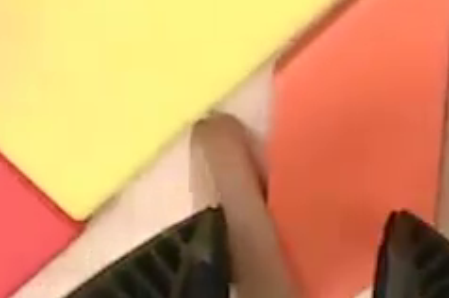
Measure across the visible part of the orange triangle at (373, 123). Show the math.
Actual size ≈ 2.6 cm
Endpoints: (271, 113), (442, 131)
Size in the image = √((442 − 271)² + (131 − 113)²) = 172 px
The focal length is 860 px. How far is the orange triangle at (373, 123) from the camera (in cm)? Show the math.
Depth = focal length × actual size / size in the image = 860 × 2.6 / 172 = 13.0 cm
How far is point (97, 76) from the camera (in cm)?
12.7
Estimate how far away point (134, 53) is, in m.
0.126
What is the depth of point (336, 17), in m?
0.123
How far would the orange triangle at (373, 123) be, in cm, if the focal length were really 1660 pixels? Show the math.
Depth = focal length × actual size / size in the image = 1660 × 2.6 / 172 = 25.1 cm
